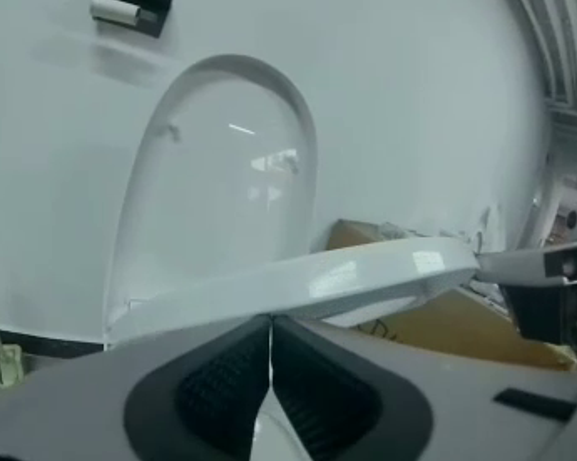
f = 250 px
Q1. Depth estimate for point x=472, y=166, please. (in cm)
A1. 137.1cm

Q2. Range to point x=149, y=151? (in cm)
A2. 36.0cm

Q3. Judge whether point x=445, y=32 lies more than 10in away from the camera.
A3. Yes

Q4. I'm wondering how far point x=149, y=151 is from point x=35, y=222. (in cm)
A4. 44.8cm

